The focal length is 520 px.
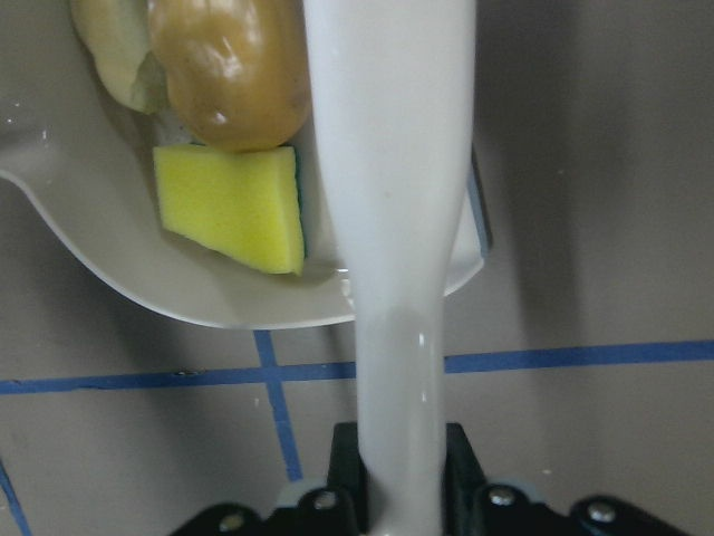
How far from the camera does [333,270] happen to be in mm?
241

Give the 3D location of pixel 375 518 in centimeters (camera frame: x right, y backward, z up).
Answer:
(0.4, -13.3, -6.4)

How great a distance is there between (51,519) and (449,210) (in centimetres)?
40.2

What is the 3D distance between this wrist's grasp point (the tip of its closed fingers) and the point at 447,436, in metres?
0.022

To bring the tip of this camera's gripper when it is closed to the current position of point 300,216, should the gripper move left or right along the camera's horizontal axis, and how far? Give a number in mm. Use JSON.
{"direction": "left", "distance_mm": 38}

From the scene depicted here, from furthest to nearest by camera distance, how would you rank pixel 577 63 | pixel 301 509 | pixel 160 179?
pixel 160 179 → pixel 577 63 → pixel 301 509

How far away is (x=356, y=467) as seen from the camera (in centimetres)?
13.2

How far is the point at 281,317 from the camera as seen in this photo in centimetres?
23.2

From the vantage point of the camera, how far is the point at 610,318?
0.774 feet

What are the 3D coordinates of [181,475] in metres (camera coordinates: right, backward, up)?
(-0.114, -0.332, -0.132)

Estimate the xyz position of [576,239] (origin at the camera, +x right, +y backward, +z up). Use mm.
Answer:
(96, -229, 13)

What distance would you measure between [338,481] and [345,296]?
114 mm

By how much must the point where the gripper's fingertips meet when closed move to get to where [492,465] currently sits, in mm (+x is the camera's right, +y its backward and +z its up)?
(59, -114, -46)

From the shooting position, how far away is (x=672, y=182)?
21.3cm

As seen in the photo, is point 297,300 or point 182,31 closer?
point 182,31

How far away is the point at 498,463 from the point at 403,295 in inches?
7.15

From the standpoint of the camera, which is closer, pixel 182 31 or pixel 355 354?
pixel 182 31

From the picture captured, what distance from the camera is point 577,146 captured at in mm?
218

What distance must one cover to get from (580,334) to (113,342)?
26.2cm

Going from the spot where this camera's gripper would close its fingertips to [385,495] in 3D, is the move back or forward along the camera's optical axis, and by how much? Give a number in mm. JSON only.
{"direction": "back", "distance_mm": 27}

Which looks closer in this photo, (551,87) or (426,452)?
(426,452)

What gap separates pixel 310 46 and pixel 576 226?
0.488ft

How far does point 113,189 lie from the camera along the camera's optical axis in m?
0.258

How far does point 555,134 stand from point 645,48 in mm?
45

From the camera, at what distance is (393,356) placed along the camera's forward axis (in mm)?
133

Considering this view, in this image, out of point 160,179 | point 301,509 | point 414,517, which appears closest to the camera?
point 301,509

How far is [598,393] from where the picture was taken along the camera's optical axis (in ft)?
0.813
